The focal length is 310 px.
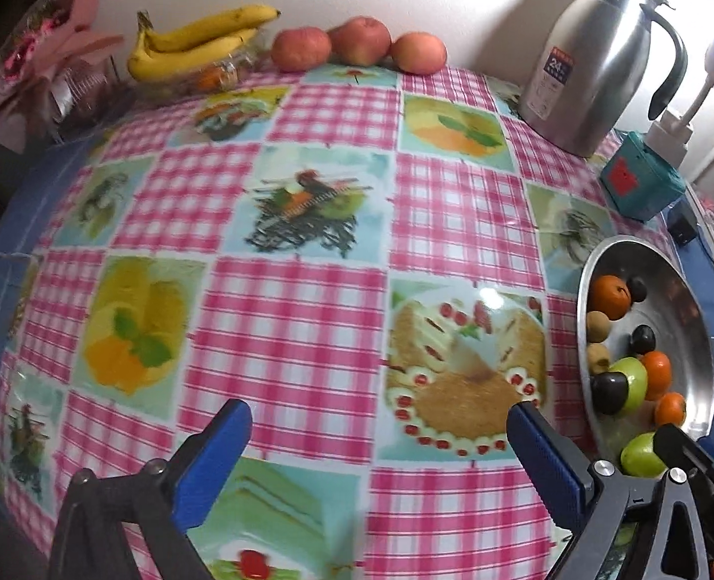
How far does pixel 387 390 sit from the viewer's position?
171 mm

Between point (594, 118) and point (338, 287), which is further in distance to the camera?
point (594, 118)

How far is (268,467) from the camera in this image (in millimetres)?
148

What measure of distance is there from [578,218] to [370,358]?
24.3 centimetres

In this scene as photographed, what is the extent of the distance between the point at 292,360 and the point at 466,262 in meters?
0.135

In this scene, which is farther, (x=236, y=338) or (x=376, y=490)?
(x=236, y=338)

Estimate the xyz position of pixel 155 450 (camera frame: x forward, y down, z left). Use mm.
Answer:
(145, 98, 131)

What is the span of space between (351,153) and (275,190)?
0.075 m

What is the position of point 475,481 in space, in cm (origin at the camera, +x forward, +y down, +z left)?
(14.6, 11.3, -6.9)

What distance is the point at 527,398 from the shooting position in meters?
0.168

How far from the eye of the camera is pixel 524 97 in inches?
11.57

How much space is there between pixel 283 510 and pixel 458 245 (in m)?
0.210

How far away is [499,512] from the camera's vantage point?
0.135m

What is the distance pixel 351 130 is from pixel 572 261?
0.761 ft

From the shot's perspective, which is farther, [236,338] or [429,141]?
[429,141]

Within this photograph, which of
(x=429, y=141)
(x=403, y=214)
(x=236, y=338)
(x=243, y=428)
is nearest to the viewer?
(x=243, y=428)

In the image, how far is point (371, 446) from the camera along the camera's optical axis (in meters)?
0.156

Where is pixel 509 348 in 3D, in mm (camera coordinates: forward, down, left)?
(183, 38, -100)

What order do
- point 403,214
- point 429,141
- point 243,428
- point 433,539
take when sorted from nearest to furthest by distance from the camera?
point 243,428, point 433,539, point 403,214, point 429,141

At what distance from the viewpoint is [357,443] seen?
0.157 metres

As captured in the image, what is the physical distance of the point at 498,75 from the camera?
35.3 centimetres

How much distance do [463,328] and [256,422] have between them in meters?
0.140

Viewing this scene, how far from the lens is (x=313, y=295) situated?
0.640 ft
